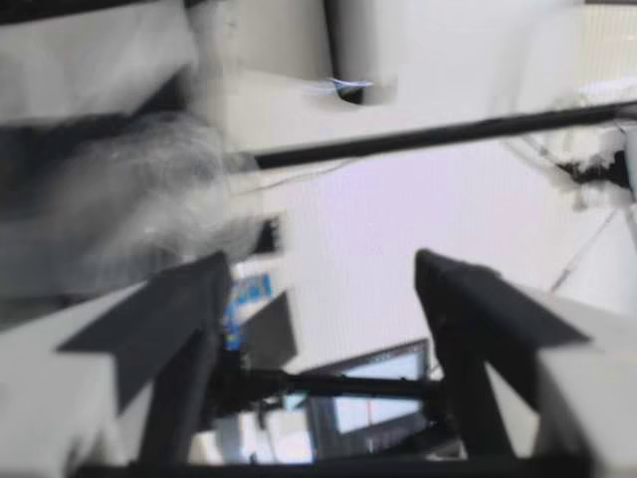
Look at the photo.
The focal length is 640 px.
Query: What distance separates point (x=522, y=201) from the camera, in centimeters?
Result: 114.1 cm
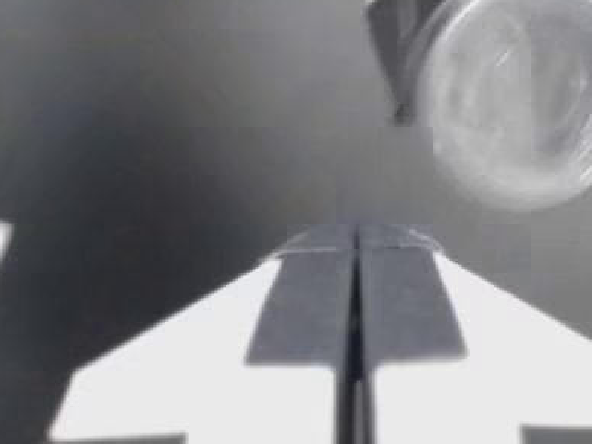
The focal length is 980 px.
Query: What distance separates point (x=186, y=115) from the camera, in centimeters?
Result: 30.1 cm
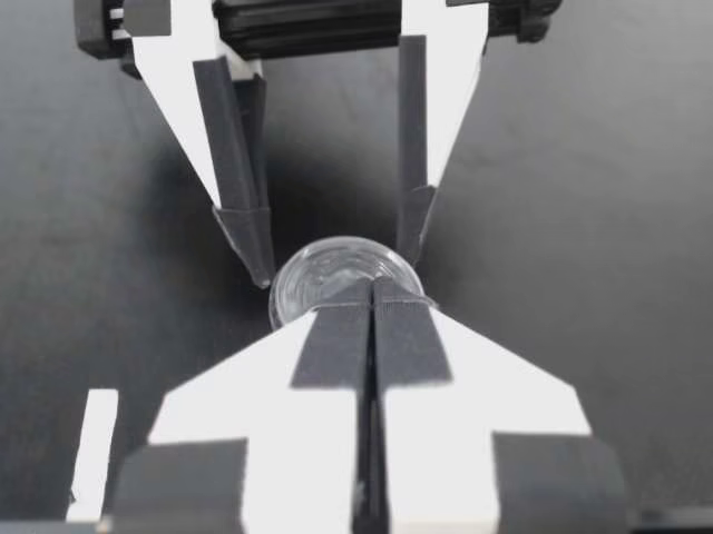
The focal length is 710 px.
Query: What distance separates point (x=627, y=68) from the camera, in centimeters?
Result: 32.8 cm
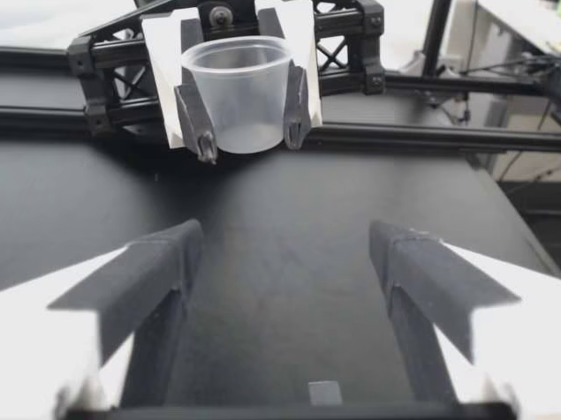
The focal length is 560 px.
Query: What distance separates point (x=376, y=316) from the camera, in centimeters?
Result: 39.6 cm
